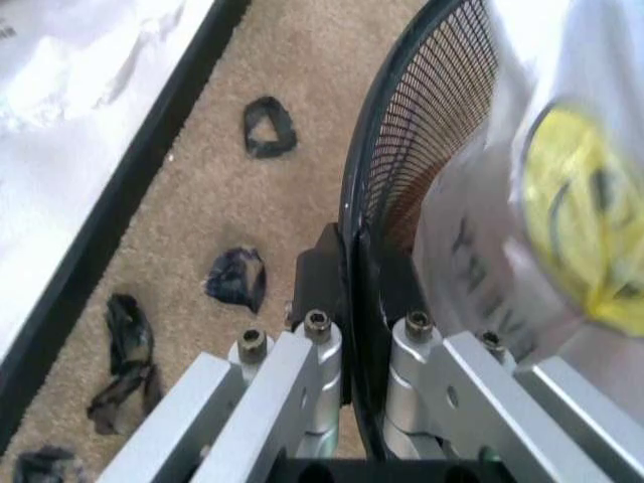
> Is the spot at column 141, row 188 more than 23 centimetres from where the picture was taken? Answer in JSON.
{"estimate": true}
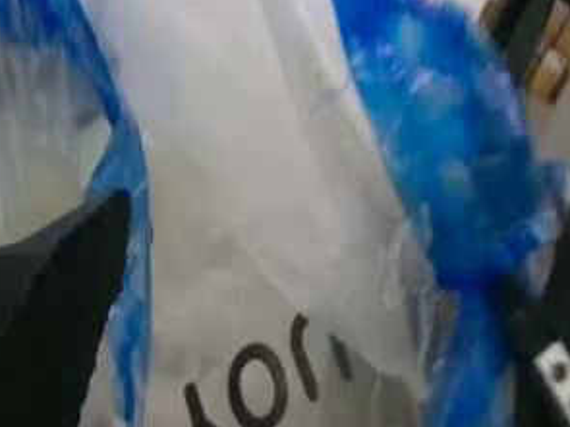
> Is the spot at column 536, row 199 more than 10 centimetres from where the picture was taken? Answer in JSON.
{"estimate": true}
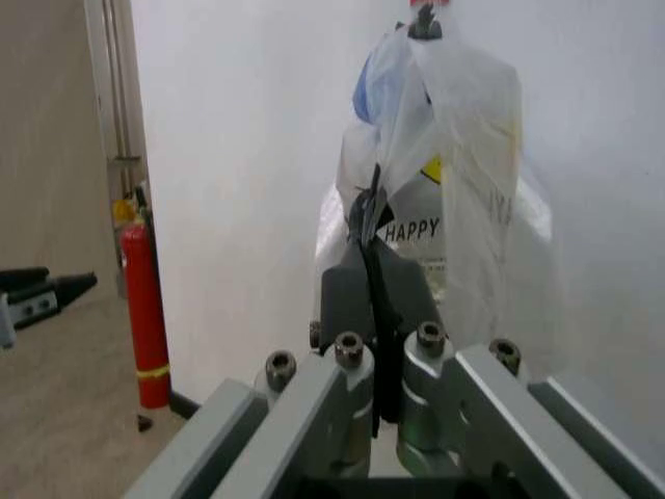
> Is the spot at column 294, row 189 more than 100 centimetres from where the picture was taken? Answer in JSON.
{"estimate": false}
